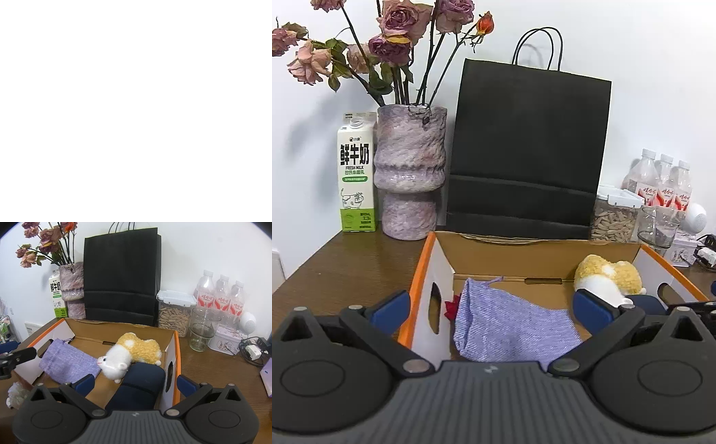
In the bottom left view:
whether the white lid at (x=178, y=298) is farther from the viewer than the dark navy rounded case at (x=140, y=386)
yes

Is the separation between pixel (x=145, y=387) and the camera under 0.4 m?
yes

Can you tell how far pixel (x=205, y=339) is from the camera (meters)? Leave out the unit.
0.329

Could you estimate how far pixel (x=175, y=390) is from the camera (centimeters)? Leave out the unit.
16.2

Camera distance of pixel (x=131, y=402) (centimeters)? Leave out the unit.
18.4

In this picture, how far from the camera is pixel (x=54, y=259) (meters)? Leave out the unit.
0.330

